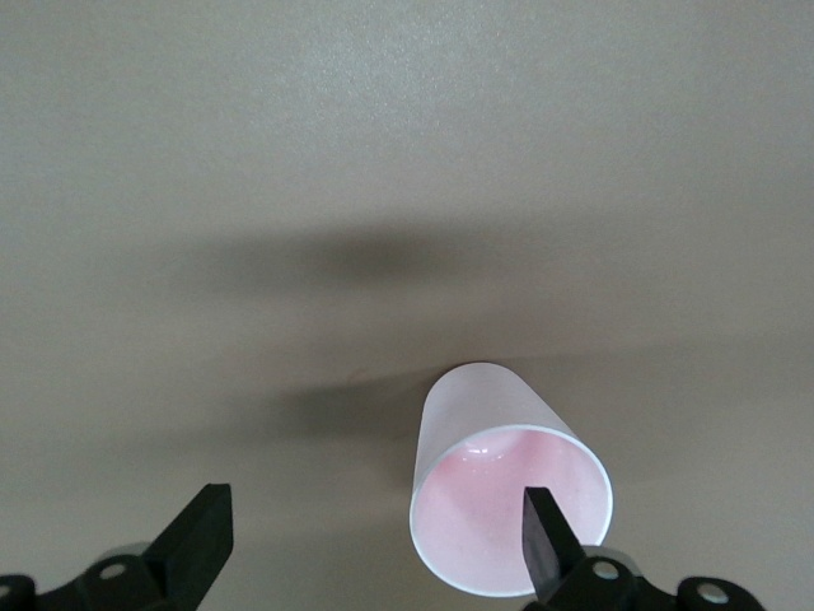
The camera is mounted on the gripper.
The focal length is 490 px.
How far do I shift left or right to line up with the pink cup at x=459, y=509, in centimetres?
3.3 to the right
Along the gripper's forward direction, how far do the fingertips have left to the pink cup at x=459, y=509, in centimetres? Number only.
6.5
